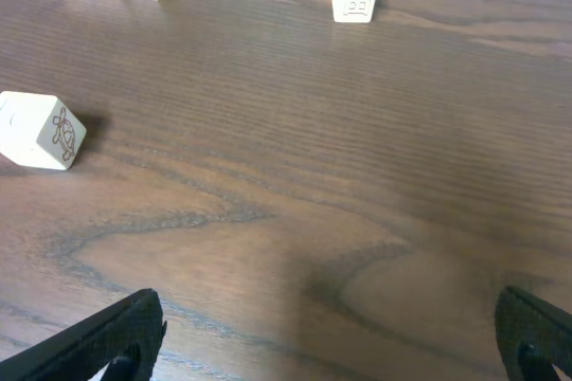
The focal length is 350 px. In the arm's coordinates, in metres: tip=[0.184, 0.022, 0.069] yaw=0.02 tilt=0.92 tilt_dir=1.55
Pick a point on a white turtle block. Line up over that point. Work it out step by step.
White turtle block: pixel (35, 130)
Where the gripper would land: (312, 338)
Error right in the image ≈ -0.146 m
Error up in the image ≈ 0.094 m
Image right, in the arm's axes = (cos(yaw), sin(yaw)) = (cos(0.02), sin(0.02)) = (1.000, 0.020)
Image up, in the arm's axes = (-sin(yaw), cos(yaw)) = (-0.020, 1.000)
Move = error right · image right + error up · image up = -0.146 · (1.000, 0.020) + 0.094 · (-0.020, 1.000) = (-0.148, 0.091) m
Goal = tip + move = (0.184, 0.022) + (-0.148, 0.091) = (0.036, 0.113) m
Length of the move = √((-0.148)² + 0.091²) = 0.174 m
Lined up before the move (within 0.02 m)? 0.174 ≥ 0.02, so no
